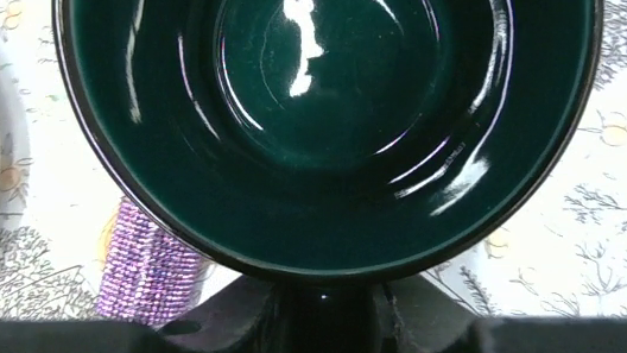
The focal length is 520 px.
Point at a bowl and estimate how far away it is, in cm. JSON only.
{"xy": [328, 33], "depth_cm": 13.0}
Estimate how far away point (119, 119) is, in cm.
9.7
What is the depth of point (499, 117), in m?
0.109
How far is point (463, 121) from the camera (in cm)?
11.9
